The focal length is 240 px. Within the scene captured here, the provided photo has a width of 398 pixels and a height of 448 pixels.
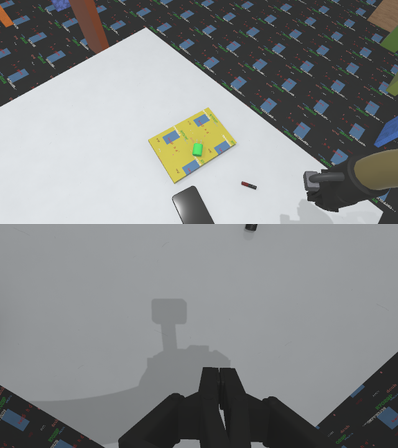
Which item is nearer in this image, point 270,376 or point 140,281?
point 140,281

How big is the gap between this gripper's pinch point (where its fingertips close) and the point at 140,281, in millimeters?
147

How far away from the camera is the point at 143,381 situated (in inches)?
11.10

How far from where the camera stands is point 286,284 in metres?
0.25

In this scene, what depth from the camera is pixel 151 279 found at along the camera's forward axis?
248mm

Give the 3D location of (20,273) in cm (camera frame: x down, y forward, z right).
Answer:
(-6.4, 24.7, -18.3)

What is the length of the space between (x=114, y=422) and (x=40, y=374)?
103 mm

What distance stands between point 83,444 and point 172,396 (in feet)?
5.26

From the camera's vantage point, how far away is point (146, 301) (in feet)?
0.84

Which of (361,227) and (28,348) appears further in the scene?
(28,348)

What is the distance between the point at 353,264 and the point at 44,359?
1.140 ft

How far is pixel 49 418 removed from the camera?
1.38 metres

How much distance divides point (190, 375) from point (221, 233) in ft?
0.51

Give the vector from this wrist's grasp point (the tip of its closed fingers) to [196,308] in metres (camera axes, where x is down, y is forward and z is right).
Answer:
(-0.057, 0.104, -0.015)

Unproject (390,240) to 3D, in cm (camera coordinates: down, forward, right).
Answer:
(-9.4, 23.5, 18.7)

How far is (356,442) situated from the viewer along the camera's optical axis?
55.57 inches

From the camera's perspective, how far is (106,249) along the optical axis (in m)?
0.24

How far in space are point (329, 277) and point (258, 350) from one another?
0.341 feet

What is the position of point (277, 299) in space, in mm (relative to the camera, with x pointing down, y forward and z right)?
(-38, 253, 82)

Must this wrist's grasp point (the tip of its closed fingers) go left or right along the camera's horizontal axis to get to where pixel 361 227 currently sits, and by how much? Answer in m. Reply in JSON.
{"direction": "right", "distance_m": 0.145}

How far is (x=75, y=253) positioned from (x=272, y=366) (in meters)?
0.24

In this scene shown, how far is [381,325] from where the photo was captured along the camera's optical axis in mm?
260

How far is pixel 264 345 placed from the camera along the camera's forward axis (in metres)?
0.27
